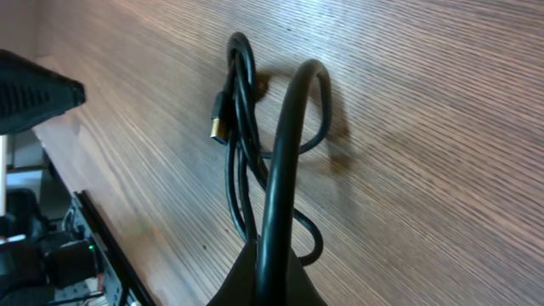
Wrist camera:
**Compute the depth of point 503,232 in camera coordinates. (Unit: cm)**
About 15.3 cm

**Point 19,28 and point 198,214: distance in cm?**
About 72.2 cm

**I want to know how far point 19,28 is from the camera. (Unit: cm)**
About 66.0 cm

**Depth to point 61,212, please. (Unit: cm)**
About 236.0 cm

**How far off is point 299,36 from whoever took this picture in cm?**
About 22.4 cm

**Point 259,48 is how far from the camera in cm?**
About 24.9 cm

